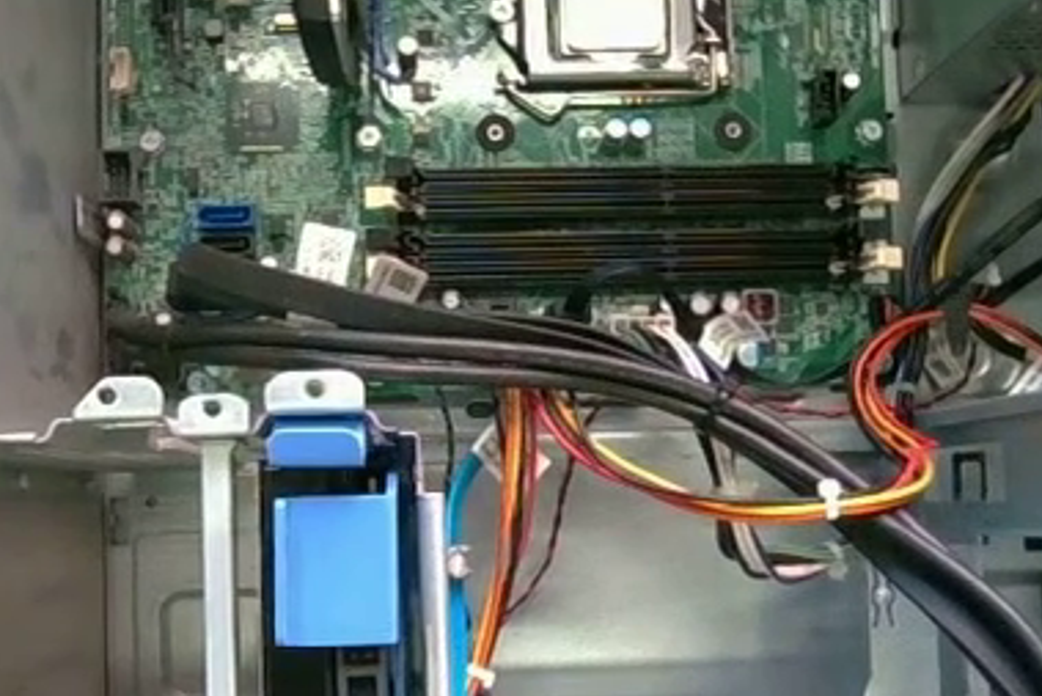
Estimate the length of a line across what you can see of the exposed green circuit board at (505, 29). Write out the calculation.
Actual span ≈ 24.2 cm
Endpoints: (103, 55), (874, 6)
Apparent span = √((874 - 103)² + (55 - 6)²) = 773 px
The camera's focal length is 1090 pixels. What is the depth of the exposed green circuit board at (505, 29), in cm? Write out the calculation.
Distance from the camera = focal length · actual span / apparent span = 1090 · 24.2 / 773 = 34.1 cm
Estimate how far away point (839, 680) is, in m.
0.35
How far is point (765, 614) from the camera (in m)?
0.35
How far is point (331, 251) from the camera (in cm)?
26.4
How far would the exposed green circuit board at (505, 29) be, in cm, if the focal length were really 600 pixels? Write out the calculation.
Distance from the camera = focal length · actual span / apparent span = 600 · 24.2 / 773 = 18.8 cm
